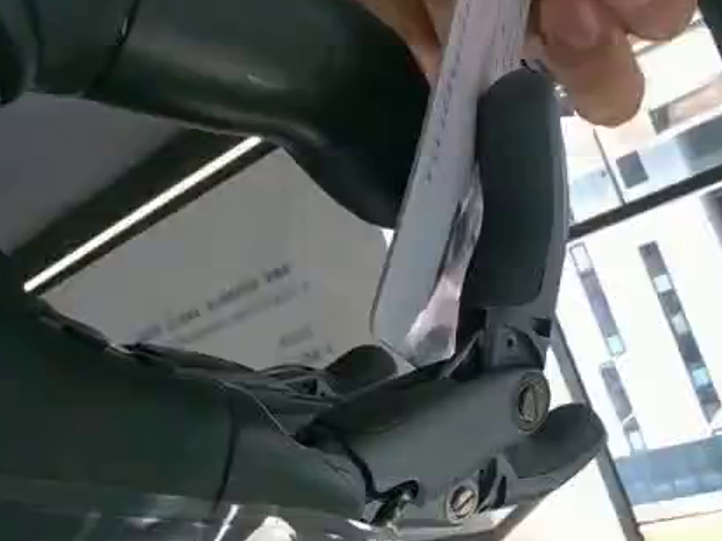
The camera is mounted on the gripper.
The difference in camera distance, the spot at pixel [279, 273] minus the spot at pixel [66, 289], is -0.65 m.
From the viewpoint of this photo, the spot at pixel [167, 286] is 3.62 m away.
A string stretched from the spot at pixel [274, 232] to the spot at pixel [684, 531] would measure 2.46 m.
